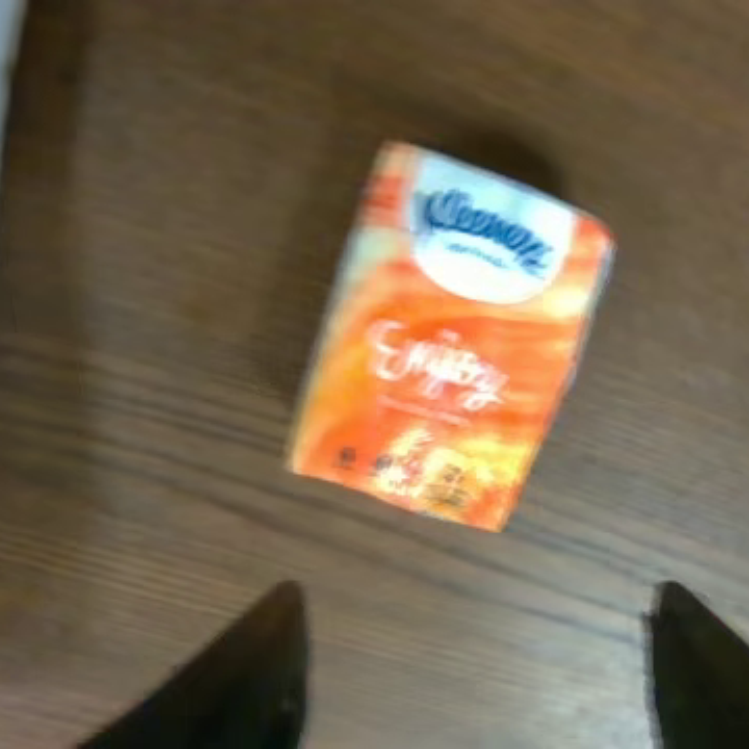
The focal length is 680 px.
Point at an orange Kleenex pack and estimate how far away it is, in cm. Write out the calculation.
Position in the image: (473, 269)
Edge pixels: (396, 505), (504, 177)
Apparent size = sqrt((504 - 396)^2 + (505 - 177)^2) = 345 px
Actual size: about 7.6 cm
Depth = focal length * actual size / apparent size = 680 * 7.6 / 345 = 15.0 cm
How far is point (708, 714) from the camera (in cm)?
6.8
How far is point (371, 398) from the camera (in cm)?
14.7
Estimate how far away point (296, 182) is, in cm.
16.1
